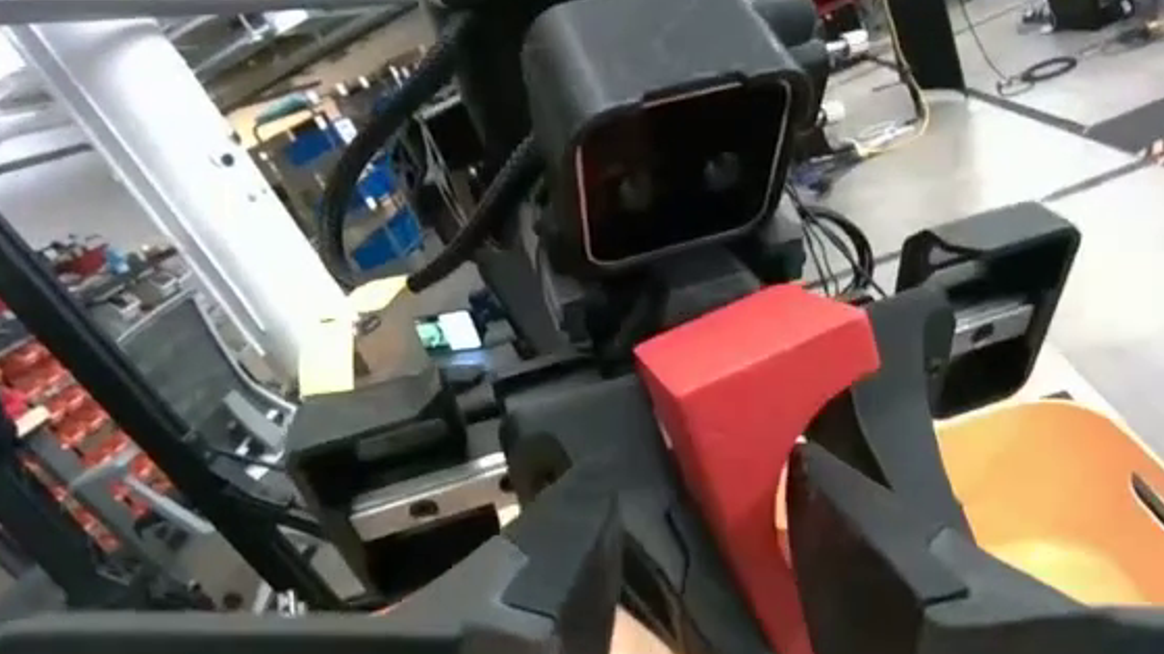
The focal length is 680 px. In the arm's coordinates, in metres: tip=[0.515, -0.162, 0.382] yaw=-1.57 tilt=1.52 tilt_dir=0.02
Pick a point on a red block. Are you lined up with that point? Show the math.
Red block: pixel (754, 436)
Where the gripper would land, going straight down: (696, 490)
Offset right in the image: about 0.012 m
Offset up in the image: about 0.001 m
Image right, in the arm's axes = (cos(yaw), sin(yaw)) = (cos(-1.57), sin(-1.57)) = (0.001, -1.000)
Image up, in the arm's axes = (-sin(yaw), cos(yaw)) = (1.000, 0.001)
Move = offset right * image right + offset up * image up = 0.012 * (0.001, -1.000) + 0.001 * (1.000, 0.001) = (0.001, -0.012) m
New position = tip + move = (0.515, -0.162) + (0.001, -0.012) = (0.516, -0.174) m
Distance to move = sqrt(0.001^2 + (-0.012)^2) = 0.012 m
Lined up (within 0.02 m)? 0.012 < 0.02, so yes
